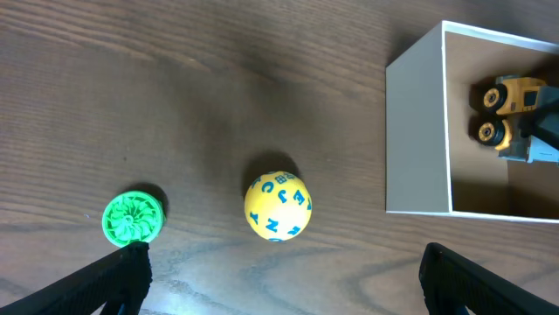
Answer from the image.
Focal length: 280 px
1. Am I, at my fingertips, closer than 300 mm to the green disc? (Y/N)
Y
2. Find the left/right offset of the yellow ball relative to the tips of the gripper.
left 2 mm
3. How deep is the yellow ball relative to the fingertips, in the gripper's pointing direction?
136 mm
